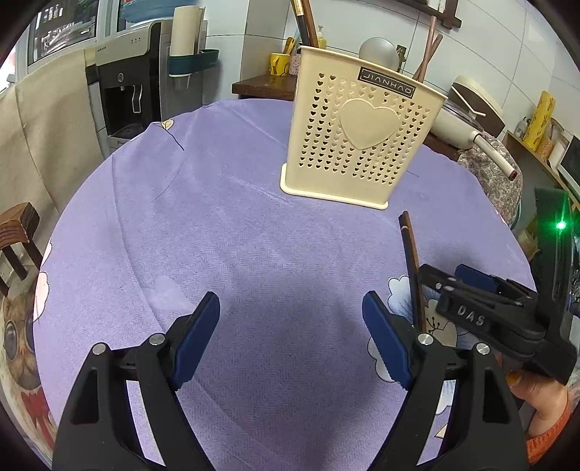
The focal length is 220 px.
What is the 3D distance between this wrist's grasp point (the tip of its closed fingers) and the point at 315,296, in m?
0.044

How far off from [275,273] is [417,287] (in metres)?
0.133

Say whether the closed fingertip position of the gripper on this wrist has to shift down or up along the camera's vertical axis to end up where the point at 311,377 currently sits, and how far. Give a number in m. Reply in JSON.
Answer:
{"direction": "down", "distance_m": 0.060}

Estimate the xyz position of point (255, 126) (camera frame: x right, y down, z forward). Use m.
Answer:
(-0.057, -0.179, 0.339)

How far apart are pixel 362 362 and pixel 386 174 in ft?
0.603

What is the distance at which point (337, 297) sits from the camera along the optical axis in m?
0.169

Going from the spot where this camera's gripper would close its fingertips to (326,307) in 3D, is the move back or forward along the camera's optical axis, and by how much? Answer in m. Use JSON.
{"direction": "forward", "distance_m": 0.031}

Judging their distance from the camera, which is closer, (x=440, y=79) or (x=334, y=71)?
(x=334, y=71)

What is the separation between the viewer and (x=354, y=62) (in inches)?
5.16

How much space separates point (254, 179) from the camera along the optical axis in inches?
9.77

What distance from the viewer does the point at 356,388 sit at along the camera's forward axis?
12.2 centimetres

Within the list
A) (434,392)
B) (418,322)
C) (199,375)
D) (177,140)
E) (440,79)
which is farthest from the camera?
(440,79)

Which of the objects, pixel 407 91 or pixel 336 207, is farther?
pixel 336 207

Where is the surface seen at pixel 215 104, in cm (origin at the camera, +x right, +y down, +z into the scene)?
(-15.2, -26.6, 38.4)

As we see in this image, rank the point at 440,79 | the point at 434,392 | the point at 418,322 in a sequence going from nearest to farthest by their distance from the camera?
the point at 434,392, the point at 418,322, the point at 440,79

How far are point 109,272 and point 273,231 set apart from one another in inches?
6.12

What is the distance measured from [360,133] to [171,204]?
0.646ft

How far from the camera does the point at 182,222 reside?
0.192 metres

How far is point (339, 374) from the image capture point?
12.9cm

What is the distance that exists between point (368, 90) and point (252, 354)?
0.219 m

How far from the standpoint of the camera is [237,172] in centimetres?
25.3

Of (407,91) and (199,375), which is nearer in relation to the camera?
(199,375)

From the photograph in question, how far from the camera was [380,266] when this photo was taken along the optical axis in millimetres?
195

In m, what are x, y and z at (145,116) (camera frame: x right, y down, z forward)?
(-0.462, -0.379, 0.530)

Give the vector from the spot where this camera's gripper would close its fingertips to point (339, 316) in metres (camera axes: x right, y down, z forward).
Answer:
(0.038, 0.028, 0.028)

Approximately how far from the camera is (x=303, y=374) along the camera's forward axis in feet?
0.414

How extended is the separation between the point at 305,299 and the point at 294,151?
0.136 meters
